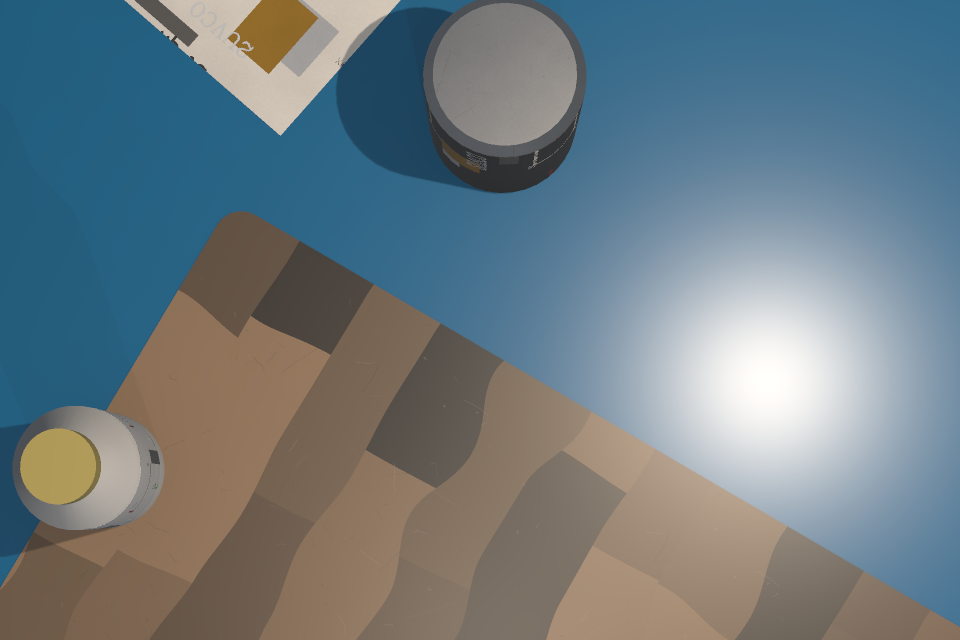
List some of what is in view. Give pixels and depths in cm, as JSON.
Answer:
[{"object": "bottle", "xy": [87, 468], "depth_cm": 95.9}]

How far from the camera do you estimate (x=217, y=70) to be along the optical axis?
109.9cm

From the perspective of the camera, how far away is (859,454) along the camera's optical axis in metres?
1.085

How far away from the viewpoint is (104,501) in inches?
38.79

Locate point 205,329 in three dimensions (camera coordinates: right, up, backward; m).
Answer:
(-0.123, -0.004, -1.089)

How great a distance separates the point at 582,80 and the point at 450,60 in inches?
2.11

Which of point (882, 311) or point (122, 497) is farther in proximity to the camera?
point (882, 311)

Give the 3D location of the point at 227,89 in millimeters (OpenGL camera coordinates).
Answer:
(-114, 104, -1098)

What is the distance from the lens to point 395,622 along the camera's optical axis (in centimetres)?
108.0

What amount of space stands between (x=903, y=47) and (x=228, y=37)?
12.03 inches

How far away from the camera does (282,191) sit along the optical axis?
3.592ft

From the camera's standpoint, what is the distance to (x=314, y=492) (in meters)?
1.084

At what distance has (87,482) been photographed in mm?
959

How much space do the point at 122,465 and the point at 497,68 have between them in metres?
0.222

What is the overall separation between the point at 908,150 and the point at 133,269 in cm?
35.3

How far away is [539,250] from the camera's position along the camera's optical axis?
1092 millimetres

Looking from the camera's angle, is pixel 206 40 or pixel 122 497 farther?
pixel 206 40
